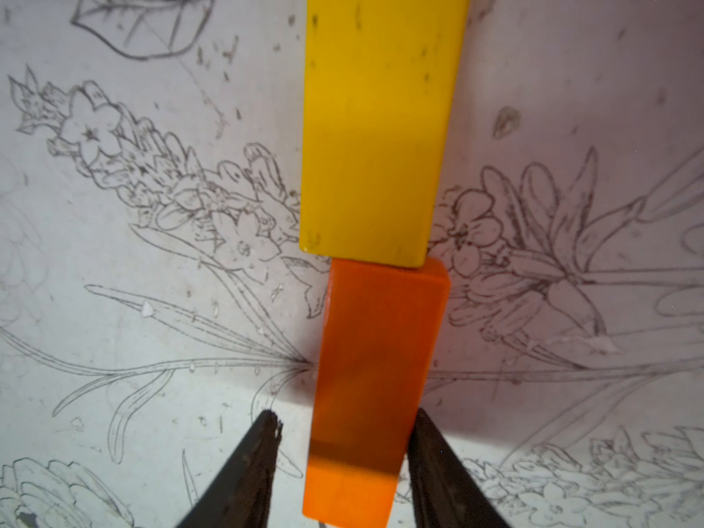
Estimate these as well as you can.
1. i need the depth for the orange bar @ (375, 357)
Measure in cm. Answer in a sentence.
Looking through the camera, the orange bar @ (375, 357) is about 7.8 cm away.
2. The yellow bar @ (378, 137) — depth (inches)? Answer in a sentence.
The yellow bar @ (378, 137) is at a depth of 2.5 in.
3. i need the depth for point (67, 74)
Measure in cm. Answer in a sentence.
From where the picture was taken, point (67, 74) is about 8.1 cm away.
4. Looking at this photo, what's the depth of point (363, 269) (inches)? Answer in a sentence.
Relative to the camera, point (363, 269) sits at a depth of 2.8 in.
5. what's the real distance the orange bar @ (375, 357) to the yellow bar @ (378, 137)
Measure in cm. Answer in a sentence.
The straight-line distance between the orange bar @ (375, 357) and the yellow bar @ (378, 137) is 5.0 cm.
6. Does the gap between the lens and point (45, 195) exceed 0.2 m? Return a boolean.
false
